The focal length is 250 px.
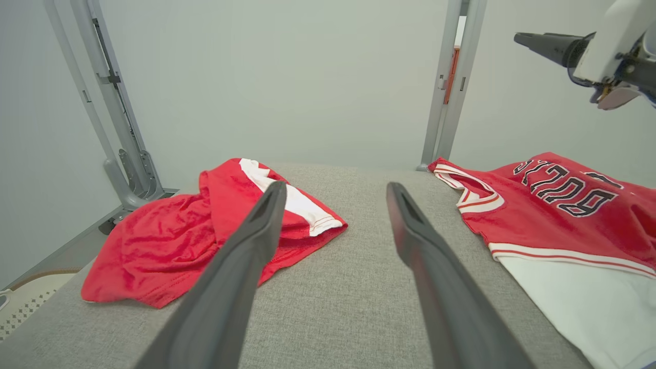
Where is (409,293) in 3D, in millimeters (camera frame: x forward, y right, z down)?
(237, 78, 111)

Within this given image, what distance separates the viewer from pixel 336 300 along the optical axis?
234 mm

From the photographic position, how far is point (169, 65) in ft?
2.473

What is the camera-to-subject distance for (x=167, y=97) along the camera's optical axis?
807 millimetres

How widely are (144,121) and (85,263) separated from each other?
49.3 centimetres

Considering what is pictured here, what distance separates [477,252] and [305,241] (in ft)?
0.634

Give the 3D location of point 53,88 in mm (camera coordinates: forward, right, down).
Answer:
(628, -731, -235)

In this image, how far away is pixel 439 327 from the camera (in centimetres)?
6.4

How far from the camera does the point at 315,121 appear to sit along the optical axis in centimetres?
77.3

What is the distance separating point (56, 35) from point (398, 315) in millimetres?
1007

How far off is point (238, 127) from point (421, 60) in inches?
22.92

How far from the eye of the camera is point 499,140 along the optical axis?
698 millimetres

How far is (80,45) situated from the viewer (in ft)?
2.227

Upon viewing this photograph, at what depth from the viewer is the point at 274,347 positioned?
20.1 cm

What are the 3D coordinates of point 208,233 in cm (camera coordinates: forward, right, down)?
(28.4, -13.5, 6.5)

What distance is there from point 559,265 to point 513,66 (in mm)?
553

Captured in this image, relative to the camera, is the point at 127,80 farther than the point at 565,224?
Yes

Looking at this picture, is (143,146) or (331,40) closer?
(331,40)

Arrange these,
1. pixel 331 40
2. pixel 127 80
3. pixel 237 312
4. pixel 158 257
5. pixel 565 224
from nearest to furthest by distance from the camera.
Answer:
pixel 237 312 → pixel 158 257 → pixel 565 224 → pixel 331 40 → pixel 127 80

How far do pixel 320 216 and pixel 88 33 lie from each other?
92.2 cm

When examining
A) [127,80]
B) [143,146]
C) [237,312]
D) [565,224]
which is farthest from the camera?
[143,146]

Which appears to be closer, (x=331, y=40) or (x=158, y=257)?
(x=158, y=257)

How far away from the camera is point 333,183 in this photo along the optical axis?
1.378ft
